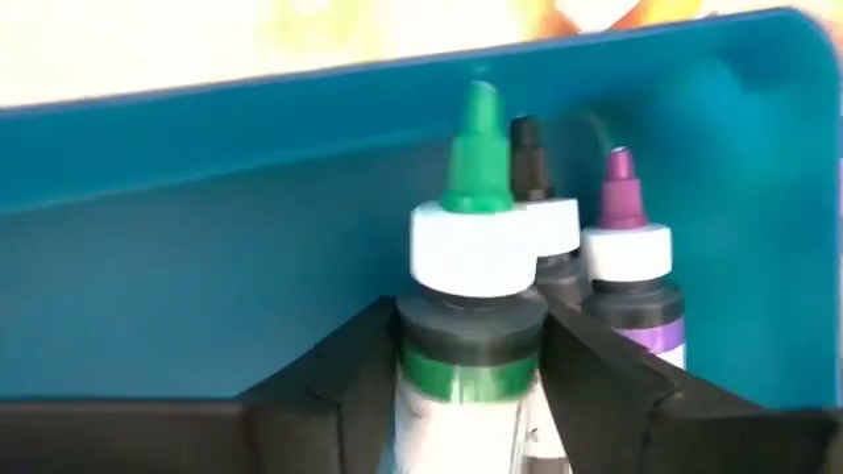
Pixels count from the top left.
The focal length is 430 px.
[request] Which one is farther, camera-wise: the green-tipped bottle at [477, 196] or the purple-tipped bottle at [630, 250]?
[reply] The purple-tipped bottle
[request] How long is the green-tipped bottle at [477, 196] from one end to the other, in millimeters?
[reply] 26 millimeters
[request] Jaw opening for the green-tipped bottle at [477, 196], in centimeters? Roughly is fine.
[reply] 1 centimeter
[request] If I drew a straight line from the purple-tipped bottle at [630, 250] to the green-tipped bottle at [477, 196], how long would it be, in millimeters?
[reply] 60 millimeters
